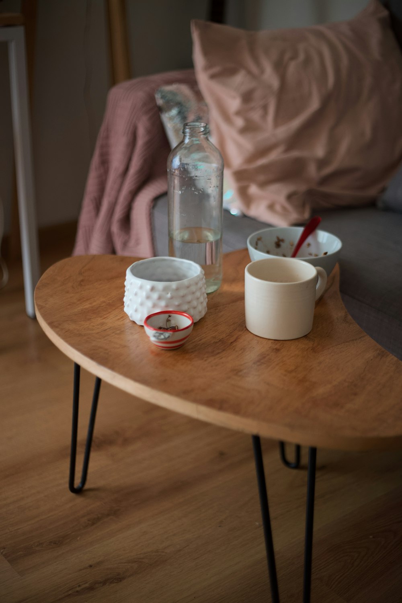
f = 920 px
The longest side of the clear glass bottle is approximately 0.27 meters.
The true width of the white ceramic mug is 0.10 meters.
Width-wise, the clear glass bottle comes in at 0.08 meters.
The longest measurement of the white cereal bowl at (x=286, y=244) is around 0.15 meters.
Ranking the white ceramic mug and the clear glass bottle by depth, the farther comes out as the clear glass bottle.
